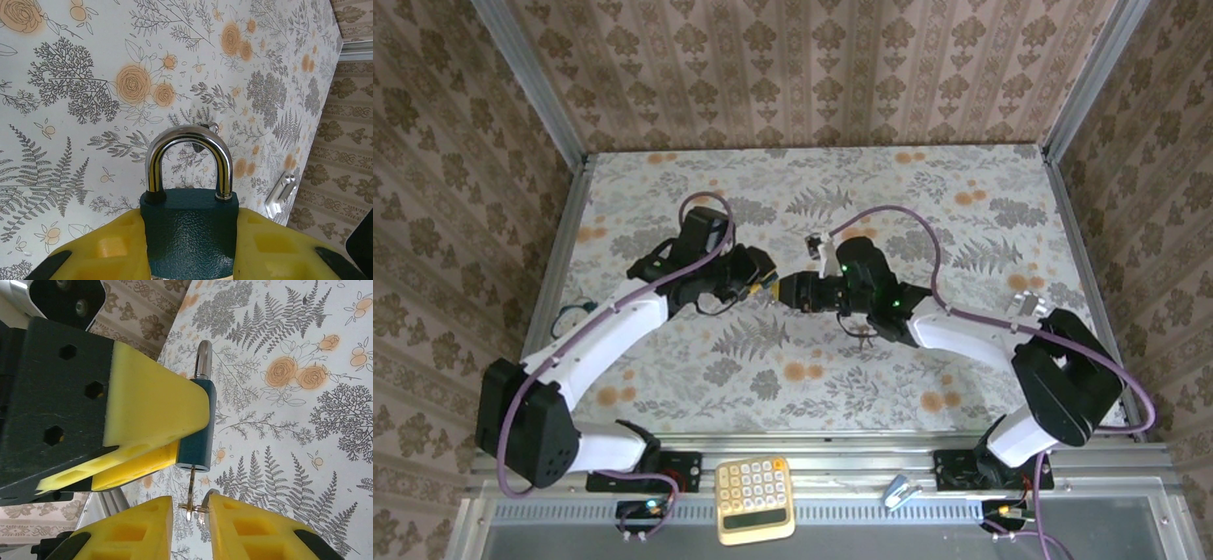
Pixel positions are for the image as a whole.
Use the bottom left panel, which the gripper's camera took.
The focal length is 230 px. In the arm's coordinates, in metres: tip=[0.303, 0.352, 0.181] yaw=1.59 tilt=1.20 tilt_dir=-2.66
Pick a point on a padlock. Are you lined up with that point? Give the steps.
Padlock: pixel (197, 450)
Where the gripper would land if lowered straight down: (191, 506)
Offset right in the picture ≈ 0.017 m
Offset up in the picture ≈ 0.017 m
Picture right, in the arm's axes = (cos(yaw), sin(yaw)) = (cos(1.59), sin(1.59)) = (-0.019, 1.000)
Picture up, in the arm's axes = (-sin(yaw), cos(yaw)) = (-1.000, -0.019)
Move = offset right × picture right + offset up × picture up = 0.017 × (-0.019, 1.000) + 0.017 × (-1.000, -0.019) = (-0.017, 0.017) m
Target = tip + move = (0.303, 0.352) + (-0.017, 0.017) = (0.286, 0.369) m
Distance to move = √((-0.017)² + 0.017²) = 0.024 m
Lined up (within 0.02 m)? 0.024 ≥ 0.02, so no
